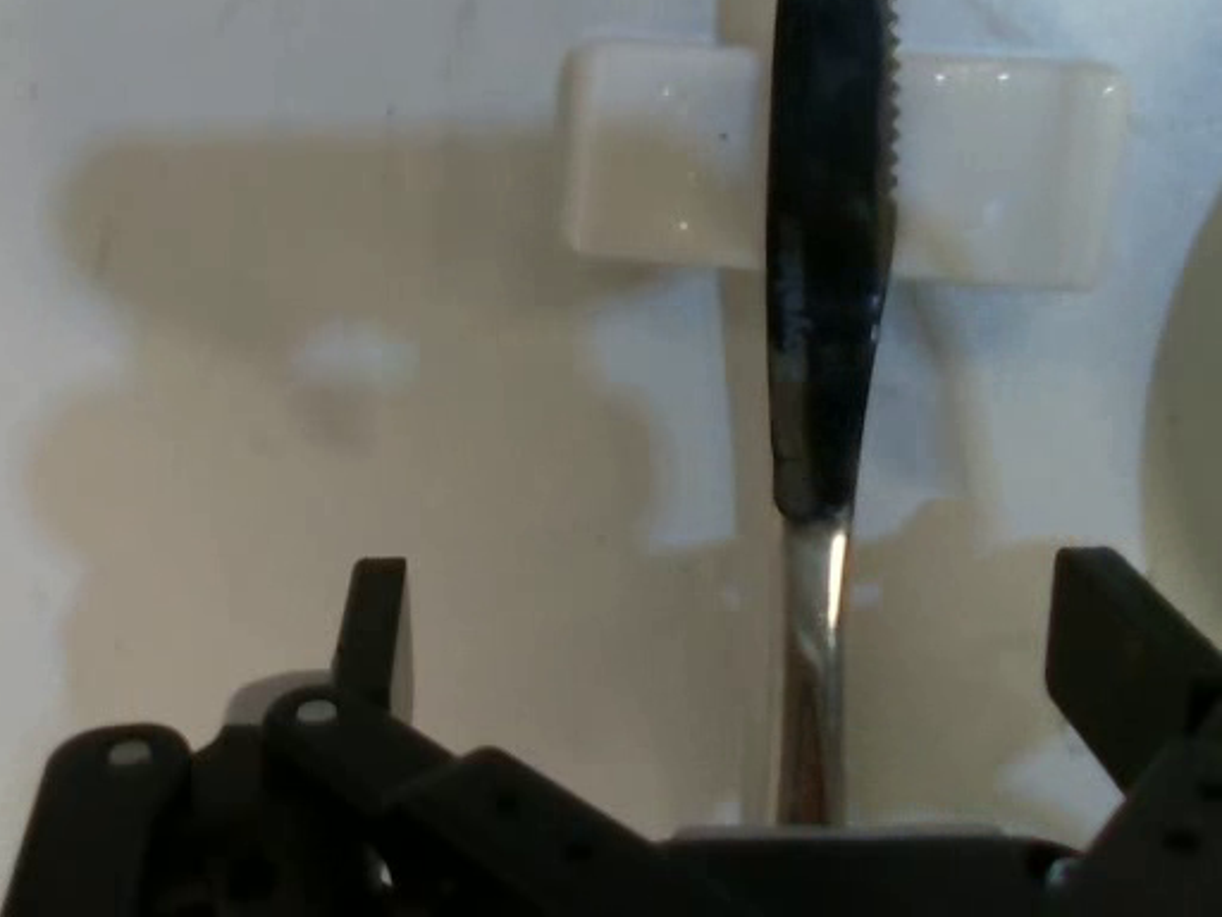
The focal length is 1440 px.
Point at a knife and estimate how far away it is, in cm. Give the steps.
Position in the image: (831, 218)
Endpoints: (767, 296), (884, 298)
Apparent size = √((884 − 767)² + (298 − 296)²) = 117 px
Real size ≈ 1.6 cm
Distance from the camera = focal length × real size / apparent size = 1440 × 1.6 / 117 = 19.7 cm
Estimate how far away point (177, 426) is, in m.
0.238
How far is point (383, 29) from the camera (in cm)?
22.5
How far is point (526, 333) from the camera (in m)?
0.228
